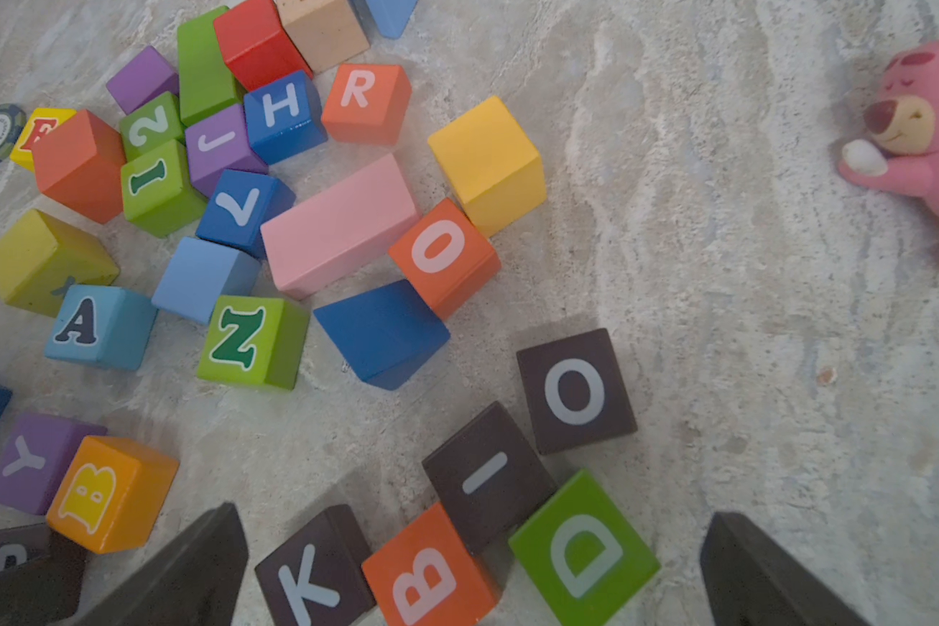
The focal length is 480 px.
**Question:** If the items were listed from top to bottom as they appear in the image, would the tan block located at [322, 25] come after the plain pink block located at [341, 228]?
A. yes
B. no
**Answer:** B.

**Question:** If this photo were flipped top-to-bottom, would the cube located at [485, 151] be to the right or left of the tan block located at [322, 25]?
A. left
B. right
**Answer:** B.

**Question:** Suppose a haze effect is added that grows stronger toward the top of the picture; which of the plain pink block located at [341, 228] or the tan block located at [322, 25] looks hazier?
A. the plain pink block
B. the tan block
**Answer:** B.

**Question:** Were the tan block located at [322, 25] dragged directly toward the gripper, would it drift left or right in this view?
A. left
B. right
**Answer:** B.

